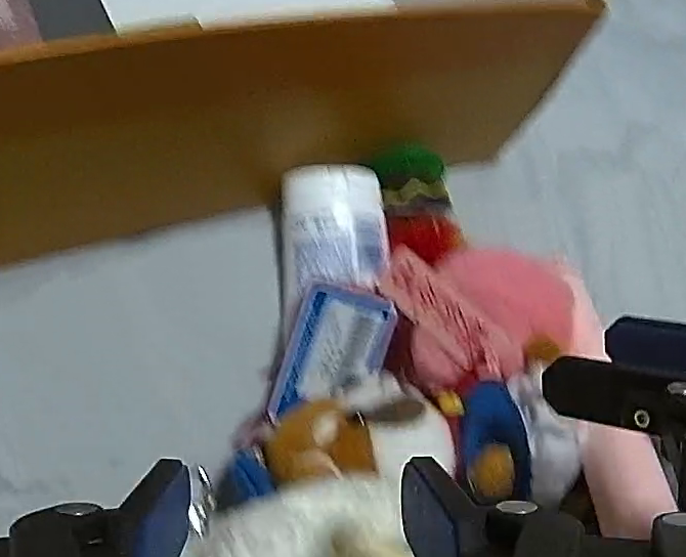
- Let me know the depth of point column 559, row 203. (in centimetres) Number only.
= 42.4
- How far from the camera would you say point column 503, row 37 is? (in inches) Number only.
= 12.2
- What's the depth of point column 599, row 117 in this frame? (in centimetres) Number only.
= 48.5
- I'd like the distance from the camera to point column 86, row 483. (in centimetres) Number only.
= 26.4
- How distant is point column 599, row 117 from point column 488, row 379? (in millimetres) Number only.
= 280
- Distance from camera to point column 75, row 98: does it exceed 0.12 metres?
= yep
